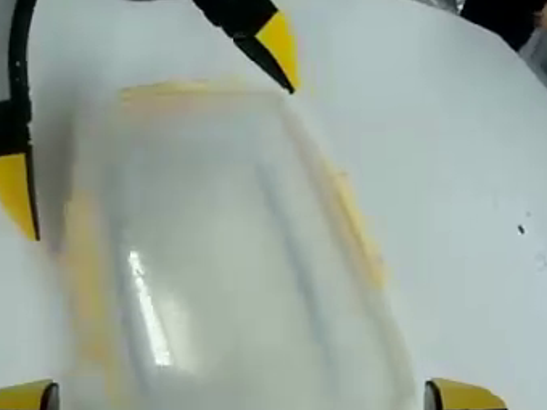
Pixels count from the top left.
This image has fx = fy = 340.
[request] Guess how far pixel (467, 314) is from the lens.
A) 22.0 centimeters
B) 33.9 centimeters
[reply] A) 22.0 centimeters
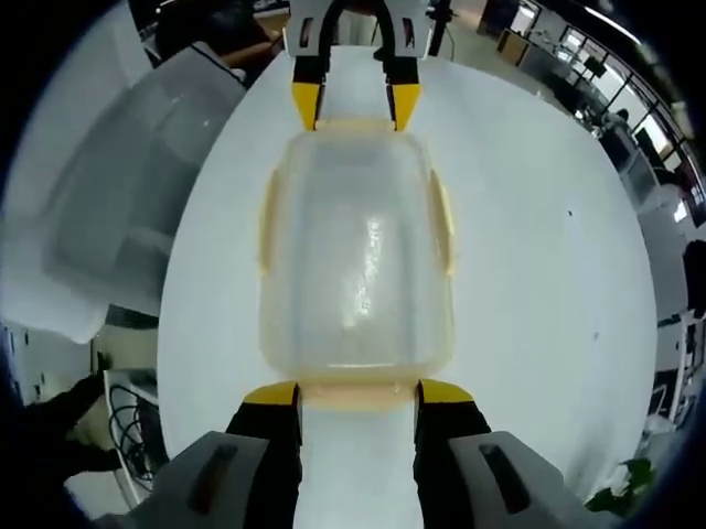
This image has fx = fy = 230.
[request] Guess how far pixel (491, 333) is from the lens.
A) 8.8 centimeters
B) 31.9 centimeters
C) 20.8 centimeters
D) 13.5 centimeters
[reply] C) 20.8 centimeters
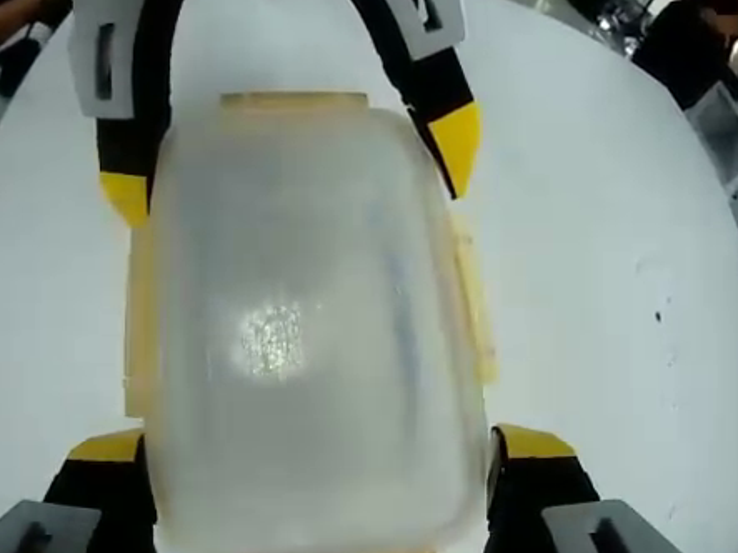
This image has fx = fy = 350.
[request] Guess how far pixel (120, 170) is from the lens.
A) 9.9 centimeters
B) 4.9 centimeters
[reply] A) 9.9 centimeters
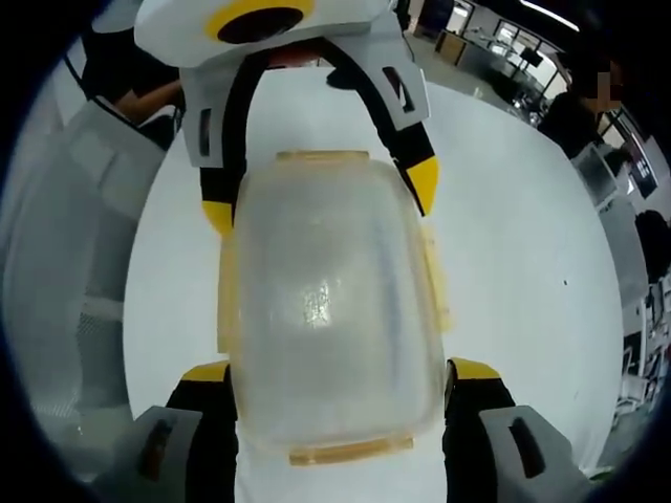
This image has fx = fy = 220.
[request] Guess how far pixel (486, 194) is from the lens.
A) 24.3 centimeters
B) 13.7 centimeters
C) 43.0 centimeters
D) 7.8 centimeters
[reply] A) 24.3 centimeters
